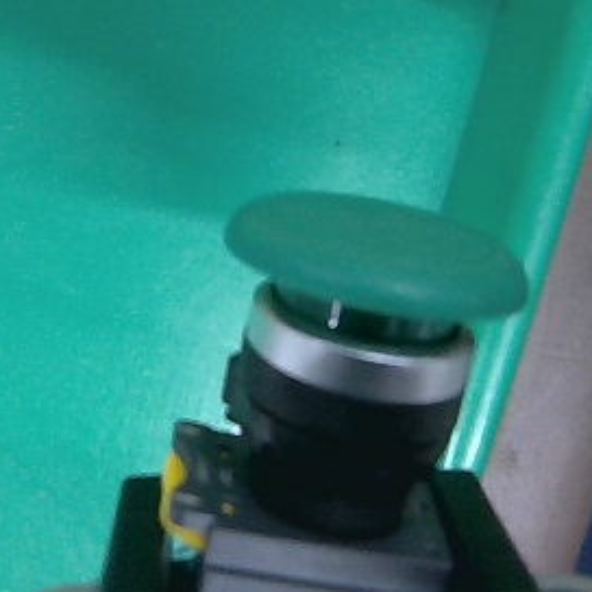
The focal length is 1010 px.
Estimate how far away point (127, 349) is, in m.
0.252
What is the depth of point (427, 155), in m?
0.240
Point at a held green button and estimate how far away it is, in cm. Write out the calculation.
Pixel: (373, 255)
Edge pixels: (229, 219), (527, 294)
Apparent span = √((527 − 229)² + (294 − 219)²) = 307 px
Physical span ≈ 4.3 cm
Distance = focal length × physical span ÷ apparent span = 1010 × 4.3 ÷ 307 = 14.1 cm
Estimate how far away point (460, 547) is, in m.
0.133
